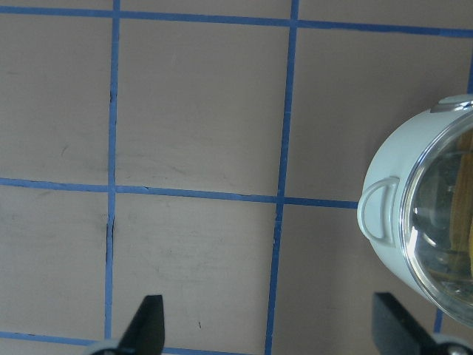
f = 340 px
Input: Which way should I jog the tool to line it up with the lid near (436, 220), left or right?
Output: Right.
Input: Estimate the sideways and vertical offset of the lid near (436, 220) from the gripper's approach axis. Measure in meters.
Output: 0.244 metres to the right and 0.026 metres down.
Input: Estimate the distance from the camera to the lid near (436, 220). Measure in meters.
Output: Approximately 0.443 metres.
